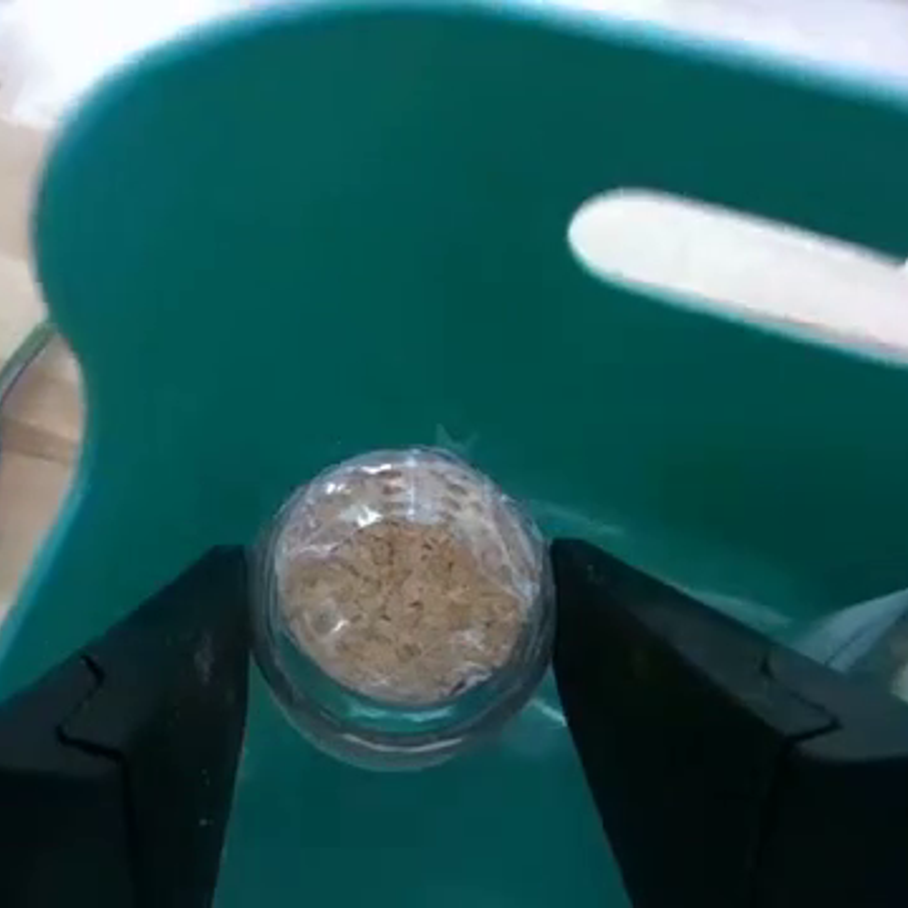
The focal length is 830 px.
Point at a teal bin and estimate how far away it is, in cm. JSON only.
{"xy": [326, 298], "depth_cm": 13.8}
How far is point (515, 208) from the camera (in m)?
0.12
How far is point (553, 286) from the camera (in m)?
0.13
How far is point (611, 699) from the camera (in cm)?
9.0
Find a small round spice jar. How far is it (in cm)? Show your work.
Location: (404, 581)
Opposite edges: (403, 450), (403, 768)
Size in the image = 768 - 450 = 318 px
Actual size ≈ 3.8 cm
Distance from the camera = focal length * actual size / size in the image = 830 * 3.8 / 318 = 9.9 cm
